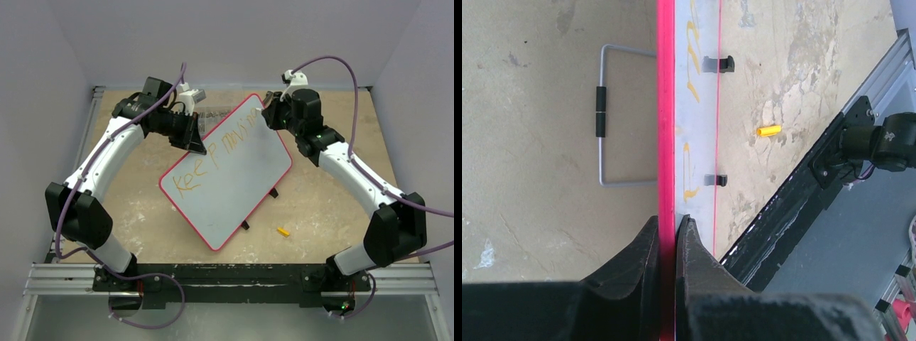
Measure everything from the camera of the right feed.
the camera and pixel 719,141 less than 0.3 metres apart? Reply YES or NO.
NO.

Give me the range from the camera to pixel 560,17. Use m.
0.298

Judging by depth only, is pixel 747,280 nearer to the viewer than pixel 846,167? Reply YES or NO.
YES.

What distance is pixel 488,179 from the camera at (m)?
0.286

Can you estimate how far pixel 747,280 is from pixel 846,167 (m)?
0.292

Does pixel 770,30 appear closer to the camera than pixel 683,53 in this picture? Reply YES or NO.
NO.

Estimate how far pixel 560,17 lies from pixel 770,30 in the physical scene. Use m.
0.293

How far would I have to move to get from pixel 683,53 to pixel 719,141 in a straight line (m)?
0.311

